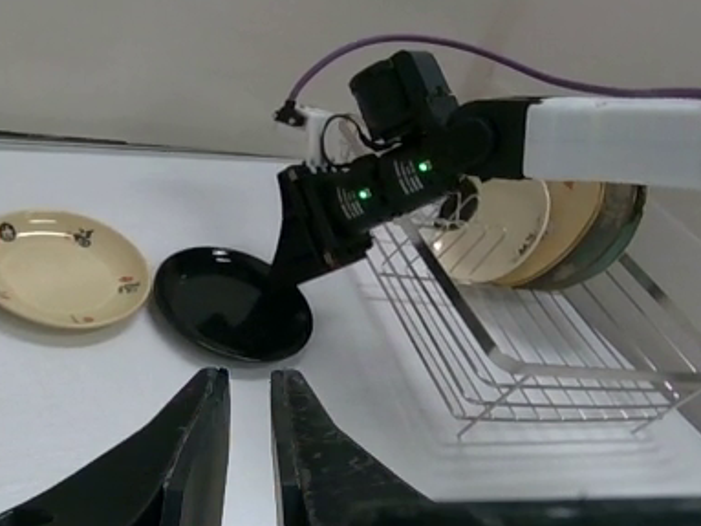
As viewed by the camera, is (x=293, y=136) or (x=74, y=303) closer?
(x=74, y=303)

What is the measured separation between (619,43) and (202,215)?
1.809 feet

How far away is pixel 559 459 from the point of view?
2.221 feet

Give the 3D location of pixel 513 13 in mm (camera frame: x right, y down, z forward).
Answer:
(221, -341, 1030)

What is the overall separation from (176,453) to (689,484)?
2.491 ft

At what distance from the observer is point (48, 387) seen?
48.5cm

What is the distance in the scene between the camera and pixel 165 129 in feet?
2.762

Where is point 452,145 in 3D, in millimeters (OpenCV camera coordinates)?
(75, -86, 548)

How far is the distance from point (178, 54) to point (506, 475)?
551 mm

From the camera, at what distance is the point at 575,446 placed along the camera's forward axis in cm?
70.5

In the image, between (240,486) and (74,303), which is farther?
(74,303)

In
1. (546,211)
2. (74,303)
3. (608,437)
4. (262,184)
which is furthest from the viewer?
(262,184)

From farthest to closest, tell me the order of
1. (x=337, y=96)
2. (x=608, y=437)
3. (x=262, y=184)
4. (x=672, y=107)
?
(x=337, y=96) → (x=262, y=184) → (x=608, y=437) → (x=672, y=107)

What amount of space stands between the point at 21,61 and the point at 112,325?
0.314 m

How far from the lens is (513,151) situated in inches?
20.82

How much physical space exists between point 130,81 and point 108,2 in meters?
0.092

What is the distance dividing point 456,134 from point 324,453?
0.473m

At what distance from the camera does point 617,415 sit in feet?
2.547

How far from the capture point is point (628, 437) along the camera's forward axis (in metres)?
0.757

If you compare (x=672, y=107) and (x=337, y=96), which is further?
(x=337, y=96)

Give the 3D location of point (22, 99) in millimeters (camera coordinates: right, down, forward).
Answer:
(-340, -169, 718)

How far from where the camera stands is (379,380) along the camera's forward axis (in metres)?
0.656

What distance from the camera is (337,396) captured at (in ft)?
2.008
